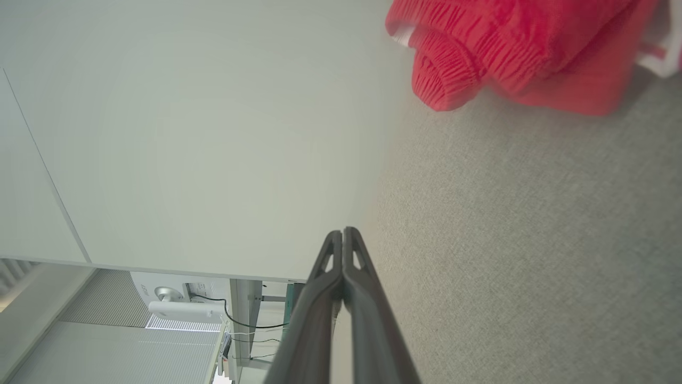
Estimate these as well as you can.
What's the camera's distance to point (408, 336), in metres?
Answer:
0.252 m
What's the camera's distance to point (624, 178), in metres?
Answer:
0.105 m
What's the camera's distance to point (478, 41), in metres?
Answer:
0.137 m
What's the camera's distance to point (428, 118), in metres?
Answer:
0.269 m
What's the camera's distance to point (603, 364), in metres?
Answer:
0.108 m
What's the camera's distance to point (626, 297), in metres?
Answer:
0.103 m
